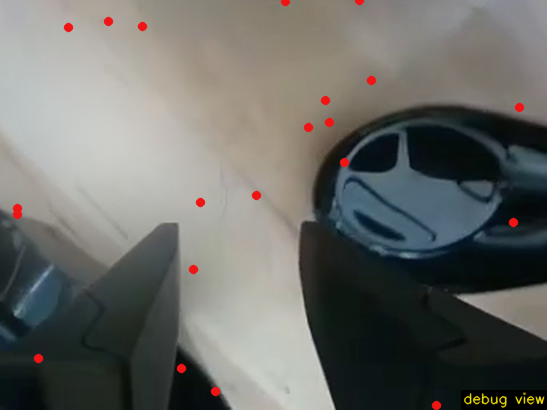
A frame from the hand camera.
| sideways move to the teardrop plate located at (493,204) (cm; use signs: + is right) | 6.1 |
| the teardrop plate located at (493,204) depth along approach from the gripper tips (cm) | 1.9 |
